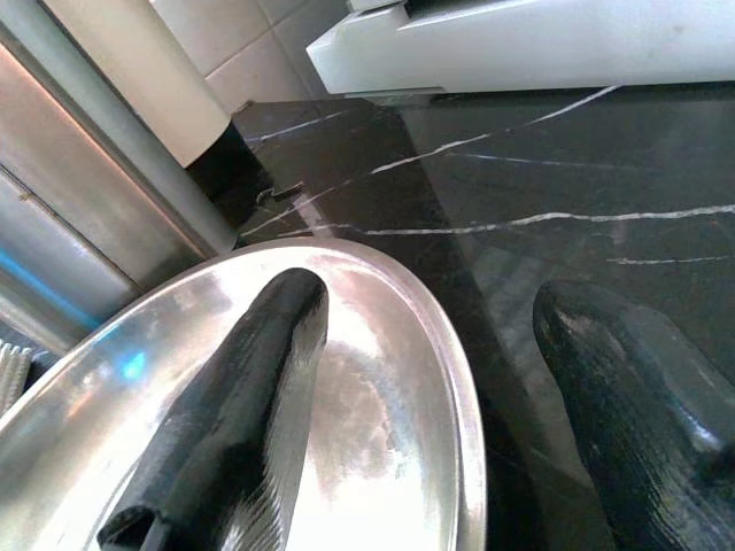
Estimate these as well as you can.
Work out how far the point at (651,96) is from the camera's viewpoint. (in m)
approximately 0.198 m
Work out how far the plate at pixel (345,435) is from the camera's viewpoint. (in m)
approximately 0.140 m
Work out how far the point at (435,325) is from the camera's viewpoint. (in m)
approximately 0.113 m
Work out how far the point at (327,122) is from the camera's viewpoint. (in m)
approximately 0.358 m
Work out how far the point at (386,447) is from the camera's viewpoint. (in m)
approximately 0.131 m
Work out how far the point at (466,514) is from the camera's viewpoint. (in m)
approximately 0.080 m
